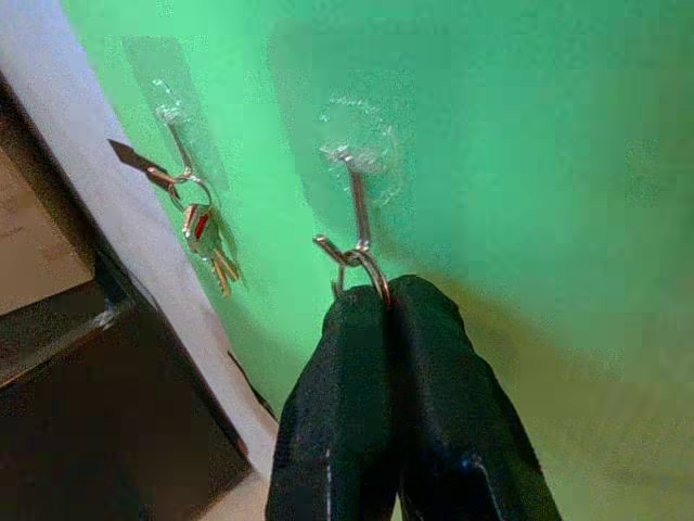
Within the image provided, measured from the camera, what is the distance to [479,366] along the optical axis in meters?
0.072

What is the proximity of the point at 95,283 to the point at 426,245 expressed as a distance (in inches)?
27.04

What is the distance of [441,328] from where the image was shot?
0.262 ft

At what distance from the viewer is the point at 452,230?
3.41 inches

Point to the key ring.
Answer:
[360,268]

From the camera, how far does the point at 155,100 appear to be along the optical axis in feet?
0.562

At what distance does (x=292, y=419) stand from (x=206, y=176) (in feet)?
0.429

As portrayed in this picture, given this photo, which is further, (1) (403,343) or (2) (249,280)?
(2) (249,280)

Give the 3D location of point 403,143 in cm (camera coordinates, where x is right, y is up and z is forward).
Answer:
(1.1, 2.1, 8.4)

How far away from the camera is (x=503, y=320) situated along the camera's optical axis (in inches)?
3.56

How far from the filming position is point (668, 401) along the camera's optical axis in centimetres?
7.4

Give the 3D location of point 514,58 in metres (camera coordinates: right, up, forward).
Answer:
(0.023, 0.027, 0.060)

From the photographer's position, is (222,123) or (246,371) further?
(246,371)

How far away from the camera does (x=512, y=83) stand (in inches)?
2.45

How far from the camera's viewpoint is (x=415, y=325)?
0.269 feet

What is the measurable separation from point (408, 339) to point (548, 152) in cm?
3.9

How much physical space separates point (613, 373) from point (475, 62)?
5.9 cm

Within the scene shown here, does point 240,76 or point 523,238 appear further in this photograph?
point 240,76
